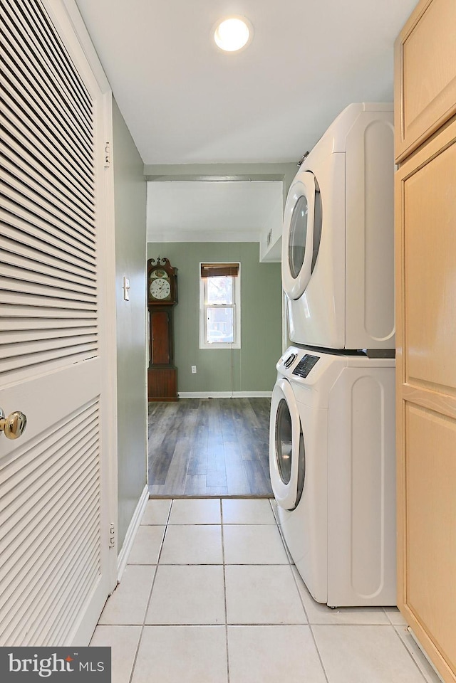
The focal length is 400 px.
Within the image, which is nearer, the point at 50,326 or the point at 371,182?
the point at 50,326

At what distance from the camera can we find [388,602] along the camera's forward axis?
1487 mm

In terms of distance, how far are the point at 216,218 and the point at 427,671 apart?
4.43m

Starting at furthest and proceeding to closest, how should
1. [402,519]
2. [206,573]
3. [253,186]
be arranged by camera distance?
[253,186]
[206,573]
[402,519]

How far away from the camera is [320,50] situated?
57.9 inches

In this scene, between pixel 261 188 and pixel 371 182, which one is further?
pixel 261 188

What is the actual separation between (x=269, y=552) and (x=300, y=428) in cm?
72

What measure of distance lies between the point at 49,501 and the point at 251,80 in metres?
1.71

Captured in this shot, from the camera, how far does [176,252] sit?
18.6ft

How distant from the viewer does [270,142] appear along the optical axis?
220cm

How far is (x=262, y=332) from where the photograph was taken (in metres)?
5.73

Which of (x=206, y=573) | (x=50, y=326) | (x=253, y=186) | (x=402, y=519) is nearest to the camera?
(x=50, y=326)

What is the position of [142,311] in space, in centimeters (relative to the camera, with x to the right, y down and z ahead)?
(-52, -18, 242)

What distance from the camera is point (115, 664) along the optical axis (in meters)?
1.25

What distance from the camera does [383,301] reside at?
1.46 meters

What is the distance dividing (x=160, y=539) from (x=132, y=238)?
156 centimetres

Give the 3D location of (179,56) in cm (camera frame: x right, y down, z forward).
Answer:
(-18, -108, 150)

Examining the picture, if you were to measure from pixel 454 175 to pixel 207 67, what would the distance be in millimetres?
1065

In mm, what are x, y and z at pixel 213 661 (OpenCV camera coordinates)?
(-47, 1024, 1268)

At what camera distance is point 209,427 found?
4176mm

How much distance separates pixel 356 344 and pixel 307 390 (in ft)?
0.85

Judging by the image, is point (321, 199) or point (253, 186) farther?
point (253, 186)

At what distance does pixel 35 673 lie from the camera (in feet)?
2.94
